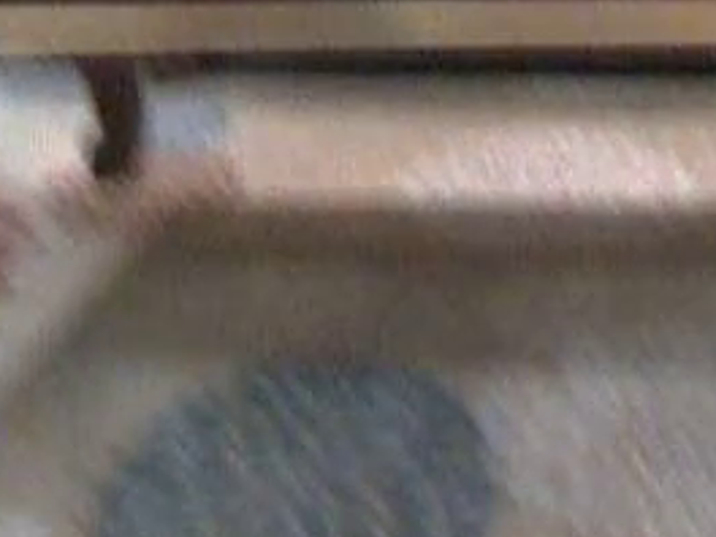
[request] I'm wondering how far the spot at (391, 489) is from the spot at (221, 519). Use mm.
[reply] Approximately 146 mm.
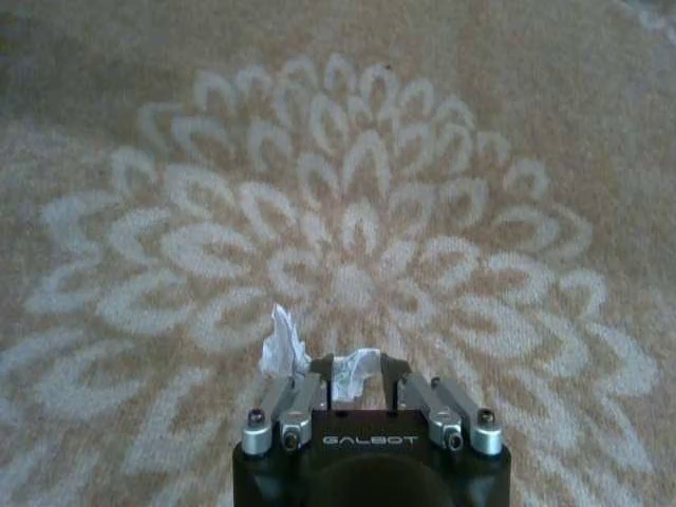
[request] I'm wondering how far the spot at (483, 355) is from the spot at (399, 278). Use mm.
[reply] Approximately 71 mm.
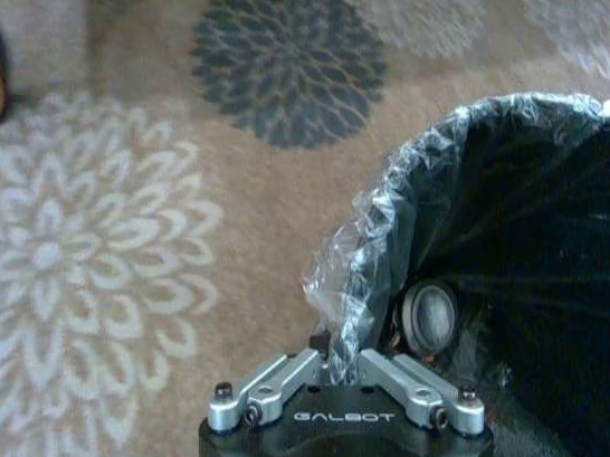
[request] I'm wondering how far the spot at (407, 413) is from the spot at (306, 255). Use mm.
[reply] Approximately 403 mm.
